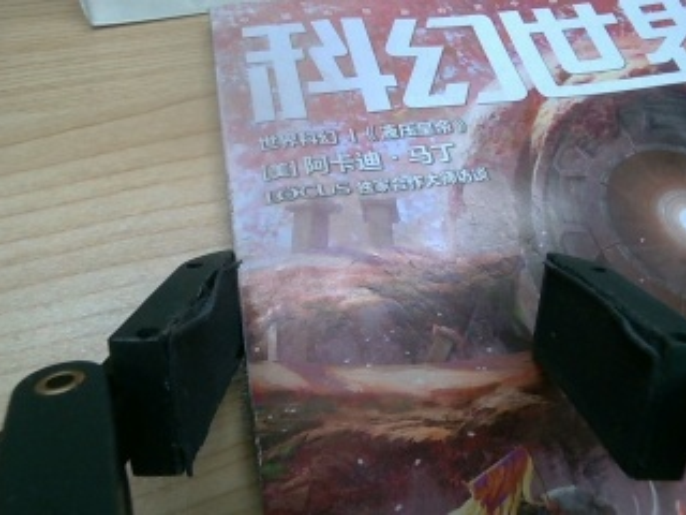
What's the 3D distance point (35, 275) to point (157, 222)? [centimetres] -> 3.0 cm
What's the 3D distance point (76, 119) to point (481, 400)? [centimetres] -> 12.9 cm
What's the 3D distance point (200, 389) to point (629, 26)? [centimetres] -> 17.8 cm
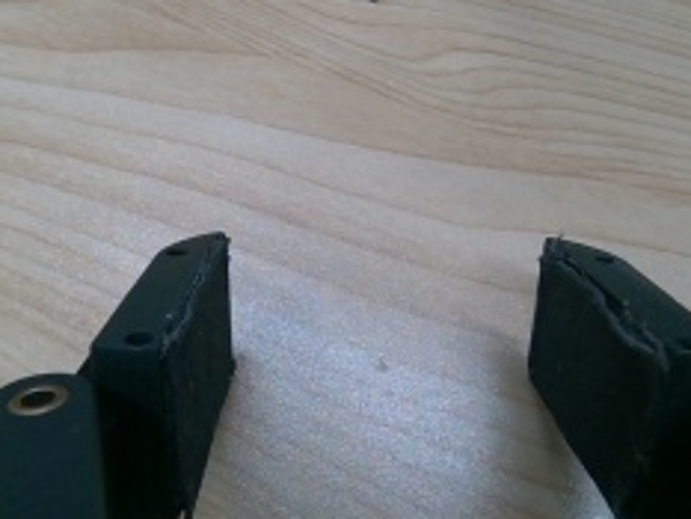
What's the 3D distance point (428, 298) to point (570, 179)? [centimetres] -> 4.3 cm
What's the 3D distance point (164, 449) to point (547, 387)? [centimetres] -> 6.0 cm
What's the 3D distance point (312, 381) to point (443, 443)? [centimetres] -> 2.3 cm
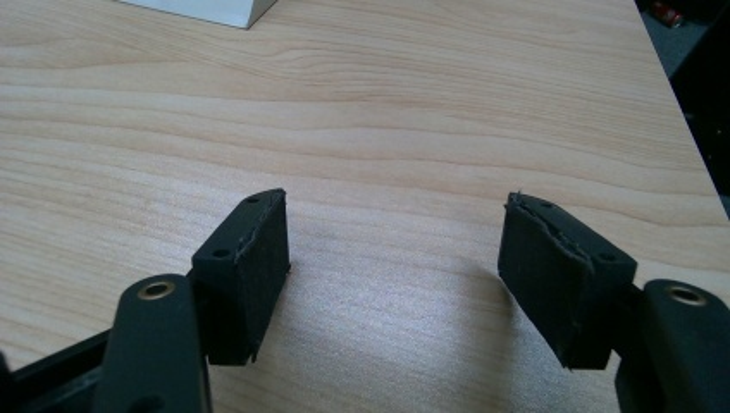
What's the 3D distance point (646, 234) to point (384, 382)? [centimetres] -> 9.8 cm
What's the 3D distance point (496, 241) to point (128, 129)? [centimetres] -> 13.3 cm
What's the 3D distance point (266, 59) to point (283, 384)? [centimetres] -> 13.4 cm
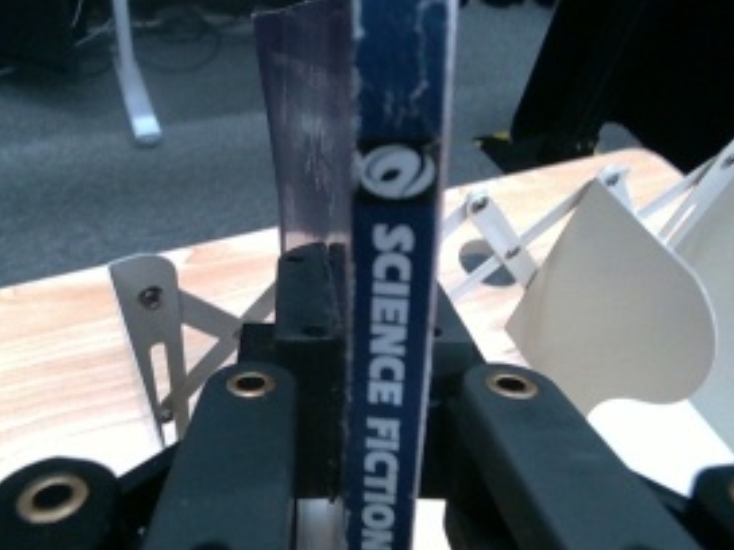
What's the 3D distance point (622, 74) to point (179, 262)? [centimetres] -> 126.2 cm
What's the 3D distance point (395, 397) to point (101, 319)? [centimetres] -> 35.3 cm
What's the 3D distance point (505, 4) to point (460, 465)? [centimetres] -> 263.0 cm
